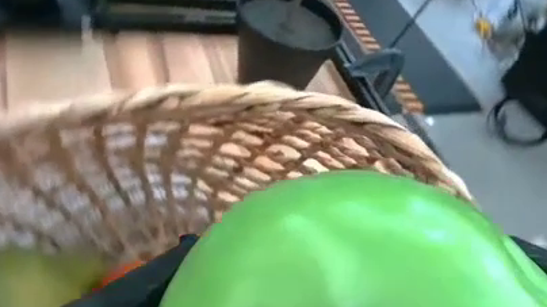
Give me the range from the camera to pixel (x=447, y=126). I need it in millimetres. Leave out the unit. 2030
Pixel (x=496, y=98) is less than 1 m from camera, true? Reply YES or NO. NO
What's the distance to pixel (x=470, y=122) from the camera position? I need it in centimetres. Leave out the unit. 211.0
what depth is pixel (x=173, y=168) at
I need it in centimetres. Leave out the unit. 34.4
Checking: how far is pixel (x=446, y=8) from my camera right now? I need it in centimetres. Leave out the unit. 293.0
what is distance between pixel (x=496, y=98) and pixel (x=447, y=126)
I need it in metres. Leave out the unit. 0.532
